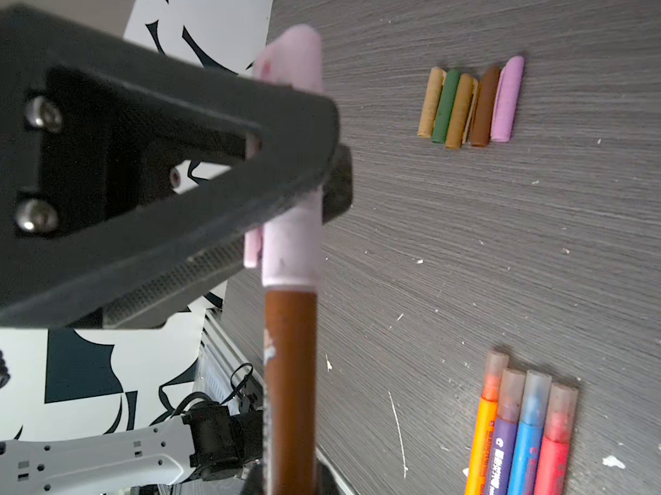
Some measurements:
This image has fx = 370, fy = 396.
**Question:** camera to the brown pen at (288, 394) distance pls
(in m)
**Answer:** It's 0.075 metres away.

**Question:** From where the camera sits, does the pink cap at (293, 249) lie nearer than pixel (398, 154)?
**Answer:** Yes

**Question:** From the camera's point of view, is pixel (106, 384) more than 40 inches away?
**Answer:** No

